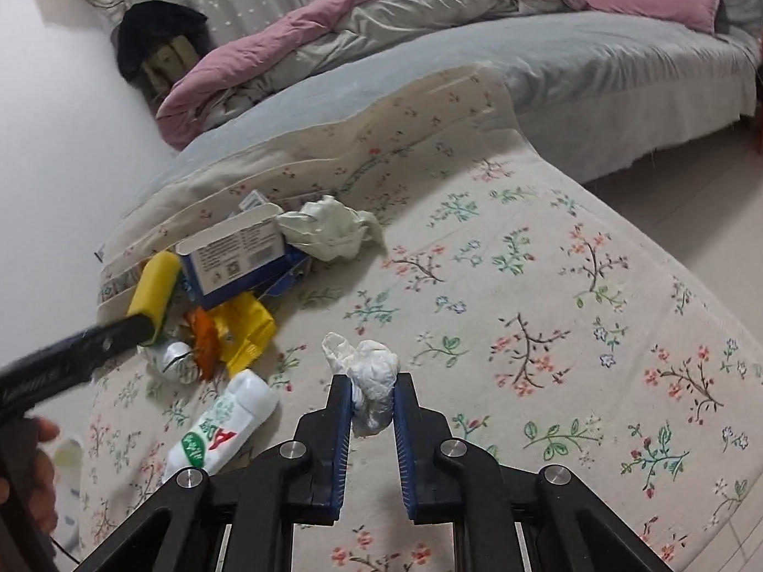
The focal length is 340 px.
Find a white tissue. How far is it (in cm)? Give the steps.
Position in the image: (325, 230)
Edge pixels: (318, 201), (343, 258)
Size in the image = √((343 − 318)² + (258 − 201)²) = 62 px
Real size ≈ 5.1 cm
Distance from the camera = focal length × real size / size in the image = 340 × 5.1 / 62 = 28.0 cm
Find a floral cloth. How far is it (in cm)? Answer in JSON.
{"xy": [558, 339], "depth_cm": 18.6}
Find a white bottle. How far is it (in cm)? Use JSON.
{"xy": [249, 401], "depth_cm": 20.5}
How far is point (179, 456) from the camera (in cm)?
19.0
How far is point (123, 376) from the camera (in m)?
0.330
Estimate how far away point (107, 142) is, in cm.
124.4
